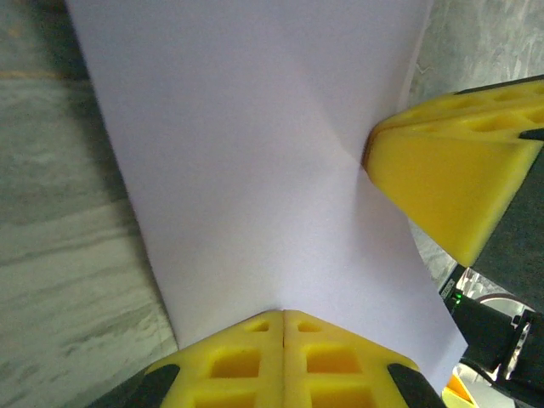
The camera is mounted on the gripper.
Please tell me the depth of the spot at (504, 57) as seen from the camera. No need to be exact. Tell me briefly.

The camera sees the spot at (504, 57) at a depth of 20 cm.

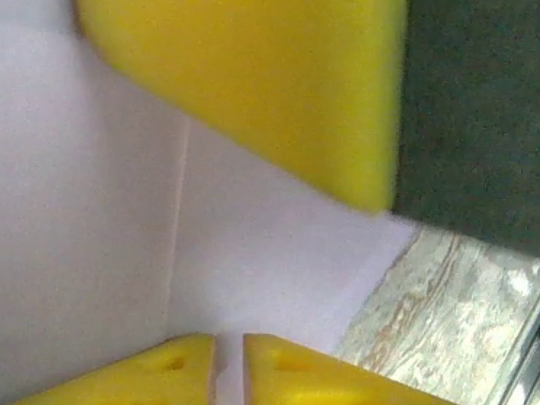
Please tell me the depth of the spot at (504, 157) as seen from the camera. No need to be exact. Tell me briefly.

The camera sees the spot at (504, 157) at a depth of 5 cm.

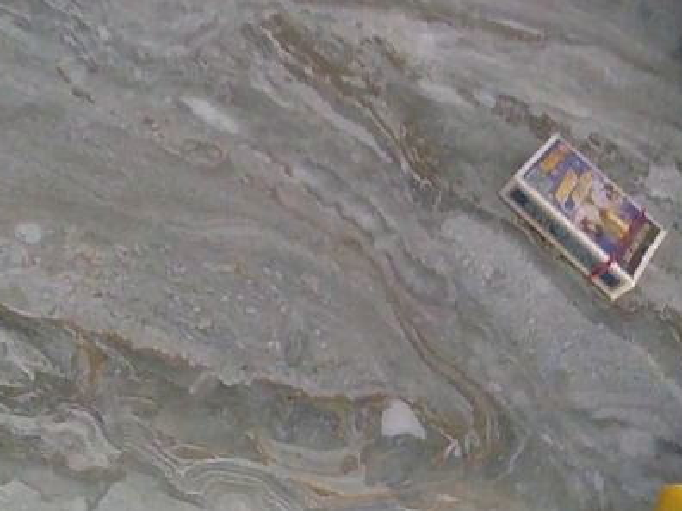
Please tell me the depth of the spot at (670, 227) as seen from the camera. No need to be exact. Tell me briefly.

The camera sees the spot at (670, 227) at a depth of 45 cm.

